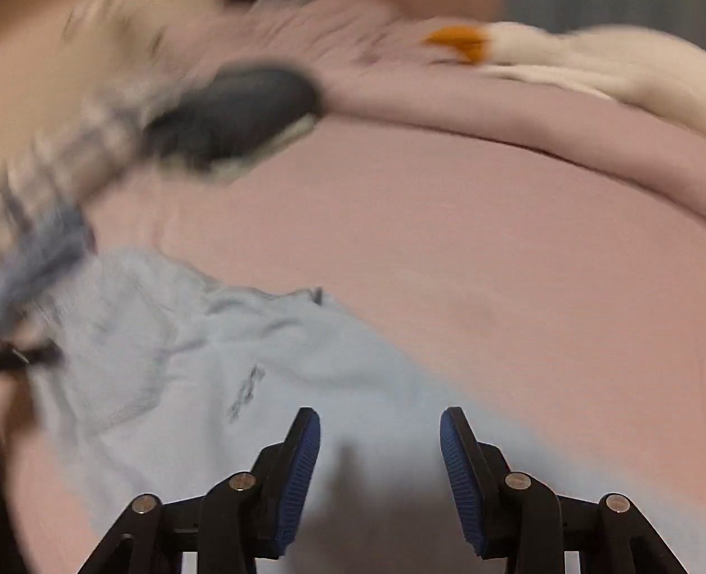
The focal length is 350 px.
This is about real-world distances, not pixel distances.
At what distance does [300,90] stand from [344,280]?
0.303 meters

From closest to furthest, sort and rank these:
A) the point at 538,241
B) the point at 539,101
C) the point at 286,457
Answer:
the point at 286,457, the point at 538,241, the point at 539,101

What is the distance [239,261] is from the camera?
29.0 cm

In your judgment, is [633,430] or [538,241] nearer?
[633,430]

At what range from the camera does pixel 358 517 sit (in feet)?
0.419

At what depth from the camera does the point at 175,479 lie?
152 mm

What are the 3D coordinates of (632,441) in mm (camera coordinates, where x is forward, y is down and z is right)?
(129, 81, 152)

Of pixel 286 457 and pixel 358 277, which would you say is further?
pixel 358 277

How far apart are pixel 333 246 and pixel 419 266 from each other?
0.074 metres

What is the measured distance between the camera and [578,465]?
126mm

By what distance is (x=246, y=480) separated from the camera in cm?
7.5

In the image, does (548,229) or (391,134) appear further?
(391,134)

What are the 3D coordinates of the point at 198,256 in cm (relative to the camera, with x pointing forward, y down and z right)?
(30.6, -3.1, -14.7)

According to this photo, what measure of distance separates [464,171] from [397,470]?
0.297 meters

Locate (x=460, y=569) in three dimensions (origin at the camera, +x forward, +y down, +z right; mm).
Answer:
(104, 117, 43)

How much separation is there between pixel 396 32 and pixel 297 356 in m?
0.867

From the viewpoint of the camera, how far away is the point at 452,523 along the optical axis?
0.119 meters

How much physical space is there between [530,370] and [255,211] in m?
0.287

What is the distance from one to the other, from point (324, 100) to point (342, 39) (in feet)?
1.235

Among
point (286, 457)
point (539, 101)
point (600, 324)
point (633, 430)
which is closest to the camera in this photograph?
point (286, 457)

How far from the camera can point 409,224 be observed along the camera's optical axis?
0.940 ft

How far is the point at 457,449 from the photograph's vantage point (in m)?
0.090

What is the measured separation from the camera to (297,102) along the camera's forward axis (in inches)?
15.77
